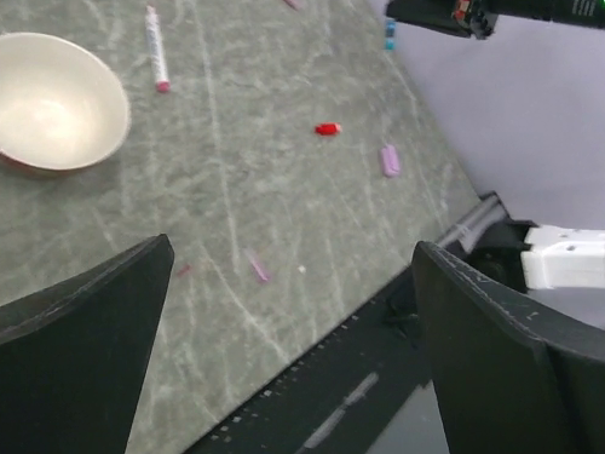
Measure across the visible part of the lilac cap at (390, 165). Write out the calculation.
Physical span ≈ 4.7 cm
Edges: (390, 145), (390, 177)
Span in the image = 177 - 145 = 32 px
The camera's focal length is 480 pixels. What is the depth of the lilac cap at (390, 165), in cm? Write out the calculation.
Depth = focal length * physical span / span in the image = 480 * 4.7 / 32 = 70.5 cm
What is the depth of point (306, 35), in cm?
68.4
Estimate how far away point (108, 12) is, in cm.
48.8
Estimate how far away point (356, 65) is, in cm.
73.3
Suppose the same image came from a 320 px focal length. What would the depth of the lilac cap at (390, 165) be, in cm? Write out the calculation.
Depth = focal length * physical span / span in the image = 320 * 4.7 / 32 = 47.0 cm
